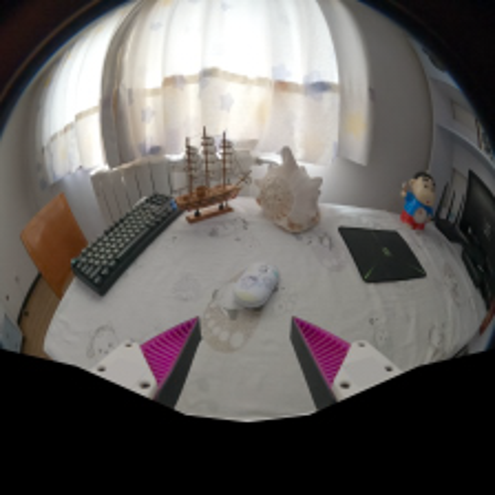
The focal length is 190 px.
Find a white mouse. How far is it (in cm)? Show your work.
Location: (257, 283)
Edge pixels: (241, 275), (271, 295)
Size in pixels = √((271 − 241)² + (295 − 275)²) = 36 px
Actual size ≈ 5.9 cm
Depth = focal length × actual size / size in pixels = 190 × 5.9 / 36 = 31.1 cm
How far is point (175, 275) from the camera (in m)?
0.350
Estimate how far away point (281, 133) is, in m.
0.602
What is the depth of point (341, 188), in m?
0.791
